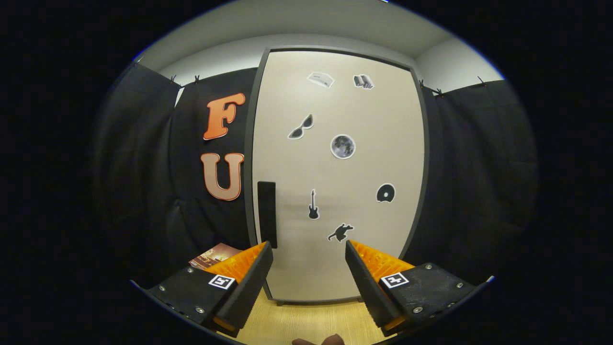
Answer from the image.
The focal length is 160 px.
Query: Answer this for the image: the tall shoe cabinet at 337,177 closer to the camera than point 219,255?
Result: yes
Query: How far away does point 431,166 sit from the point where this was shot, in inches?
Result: The depth is 35.0 inches.
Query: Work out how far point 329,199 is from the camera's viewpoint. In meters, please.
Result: Maybe 0.287 meters.
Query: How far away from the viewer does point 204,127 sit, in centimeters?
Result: Approximately 78.8 centimeters.
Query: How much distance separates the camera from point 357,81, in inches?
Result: Around 10.1 inches.
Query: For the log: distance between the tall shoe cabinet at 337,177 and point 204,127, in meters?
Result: Straight line: 0.964 meters.
